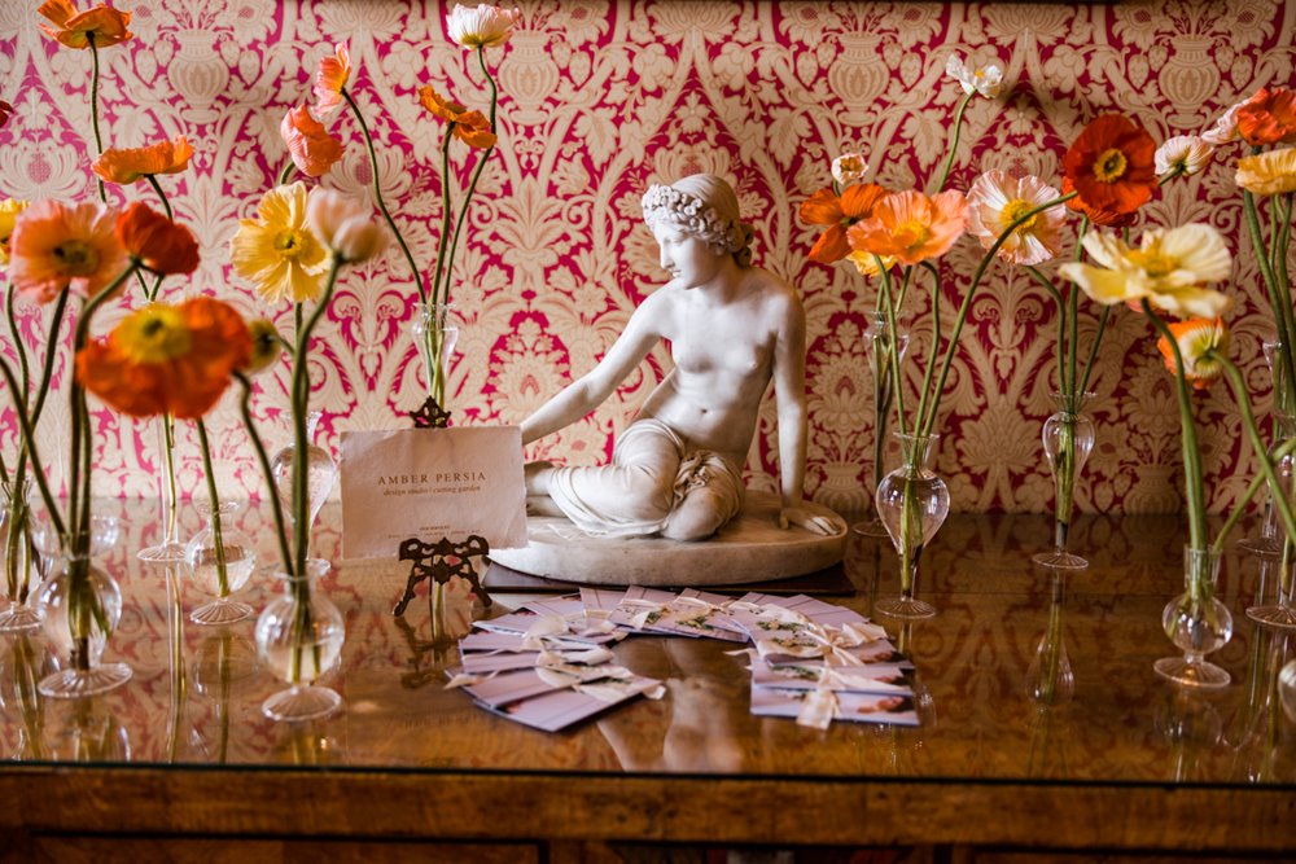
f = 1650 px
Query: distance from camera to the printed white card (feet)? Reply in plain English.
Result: 5.4 feet, roughly.
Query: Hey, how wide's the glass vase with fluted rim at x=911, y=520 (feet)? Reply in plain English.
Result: I'd estimate 0.2 feet.
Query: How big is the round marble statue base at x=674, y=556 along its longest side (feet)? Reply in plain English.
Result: Approximately 1.2 feet.
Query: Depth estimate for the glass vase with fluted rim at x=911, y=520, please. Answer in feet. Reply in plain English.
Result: The depth is 5.3 feet.
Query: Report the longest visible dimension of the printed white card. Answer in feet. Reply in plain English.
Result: Maybe 0.6 feet.
